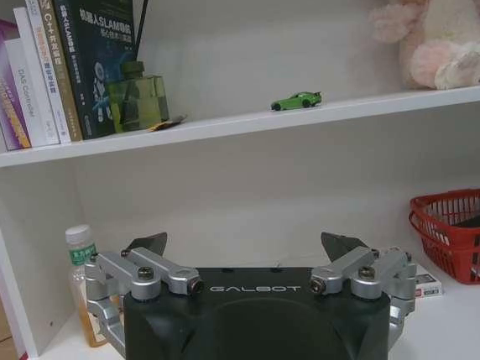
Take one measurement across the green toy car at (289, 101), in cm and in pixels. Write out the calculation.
True size ≈ 7.7 cm
Edge pixels: (273, 103), (321, 98)
Apparent size = √((321 - 273)² + (103 - 98)²) = 48 px
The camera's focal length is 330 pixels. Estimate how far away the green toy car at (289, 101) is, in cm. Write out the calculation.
Distance from the camera = focal length · true size / apparent size = 330 · 7.7 / 48 = 52.9 cm
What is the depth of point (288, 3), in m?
0.645
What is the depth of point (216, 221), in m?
0.743
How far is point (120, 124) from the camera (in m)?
0.587
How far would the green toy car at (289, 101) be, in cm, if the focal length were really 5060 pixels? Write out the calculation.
Distance from the camera = focal length · true size / apparent size = 5060 · 7.7 / 48 = 811.7 cm
